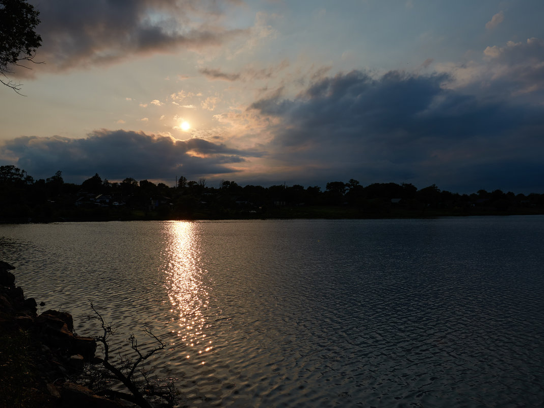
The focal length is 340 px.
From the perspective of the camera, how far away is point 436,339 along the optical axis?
61.6 feet

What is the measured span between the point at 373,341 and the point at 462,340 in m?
5.09

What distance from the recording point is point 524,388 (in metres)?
13.5

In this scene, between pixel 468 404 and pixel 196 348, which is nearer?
pixel 468 404

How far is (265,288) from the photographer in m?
31.6

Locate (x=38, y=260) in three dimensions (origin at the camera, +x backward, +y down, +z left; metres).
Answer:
(-47.61, 7.84, 32.06)

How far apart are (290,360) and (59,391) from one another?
9509mm

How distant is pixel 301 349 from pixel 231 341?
3.95m

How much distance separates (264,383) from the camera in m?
14.2

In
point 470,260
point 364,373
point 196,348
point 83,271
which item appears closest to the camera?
point 364,373

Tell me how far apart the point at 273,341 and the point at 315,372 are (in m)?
4.16

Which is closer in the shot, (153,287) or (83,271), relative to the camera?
(153,287)

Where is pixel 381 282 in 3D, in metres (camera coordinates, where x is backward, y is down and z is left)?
(-33.93, 8.00, -11.21)

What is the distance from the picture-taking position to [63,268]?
4225 cm

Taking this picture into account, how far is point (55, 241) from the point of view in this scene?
75.2m

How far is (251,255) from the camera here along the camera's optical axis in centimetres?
5408

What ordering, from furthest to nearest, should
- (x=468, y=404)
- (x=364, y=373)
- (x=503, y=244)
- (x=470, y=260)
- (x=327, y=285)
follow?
(x=503, y=244), (x=470, y=260), (x=327, y=285), (x=364, y=373), (x=468, y=404)

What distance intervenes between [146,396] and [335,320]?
12.8 metres

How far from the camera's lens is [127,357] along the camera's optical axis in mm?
16662

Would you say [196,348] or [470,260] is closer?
[196,348]

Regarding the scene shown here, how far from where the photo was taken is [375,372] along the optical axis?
1504 centimetres

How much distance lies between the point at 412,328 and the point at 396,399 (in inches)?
338

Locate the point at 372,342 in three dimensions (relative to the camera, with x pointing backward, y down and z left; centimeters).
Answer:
(-1849, 770, -559)
